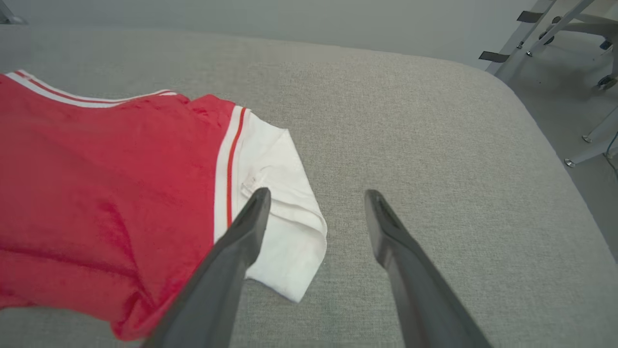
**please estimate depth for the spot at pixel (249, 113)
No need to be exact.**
Looks like 23cm.

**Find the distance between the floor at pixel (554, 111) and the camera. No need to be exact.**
I'd estimate 103cm.

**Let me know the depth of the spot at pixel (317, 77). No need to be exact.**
29cm or so.

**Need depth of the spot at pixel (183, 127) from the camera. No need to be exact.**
That's 21cm.

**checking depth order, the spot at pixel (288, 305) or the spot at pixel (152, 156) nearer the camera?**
Looks like the spot at pixel (288, 305).

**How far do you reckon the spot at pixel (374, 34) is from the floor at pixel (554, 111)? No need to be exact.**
Around 111cm, point to point.

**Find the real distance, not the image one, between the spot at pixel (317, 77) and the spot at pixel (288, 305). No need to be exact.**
The distance is about 25cm.

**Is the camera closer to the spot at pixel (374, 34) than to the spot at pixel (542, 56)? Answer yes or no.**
Yes.

